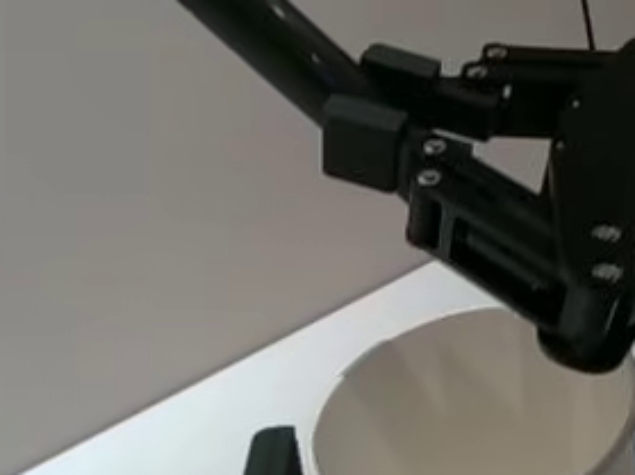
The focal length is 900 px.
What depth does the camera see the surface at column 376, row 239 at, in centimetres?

~52.3 centimetres

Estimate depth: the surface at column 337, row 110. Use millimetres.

~175 millimetres

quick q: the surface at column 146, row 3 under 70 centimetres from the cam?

yes

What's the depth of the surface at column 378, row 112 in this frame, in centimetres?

~17.5 centimetres

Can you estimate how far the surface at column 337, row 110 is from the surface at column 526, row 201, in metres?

~0.041 metres

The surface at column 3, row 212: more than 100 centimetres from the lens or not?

no

